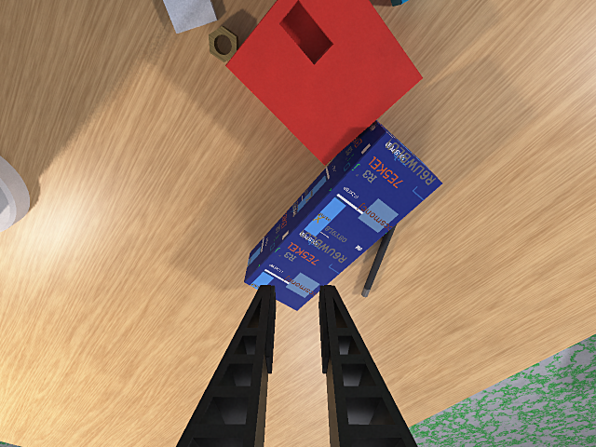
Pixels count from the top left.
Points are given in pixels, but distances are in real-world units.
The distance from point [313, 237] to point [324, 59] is 13.4 cm.
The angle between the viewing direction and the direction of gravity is 33°.
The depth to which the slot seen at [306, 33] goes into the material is 1.1 cm.
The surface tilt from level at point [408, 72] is 0°.
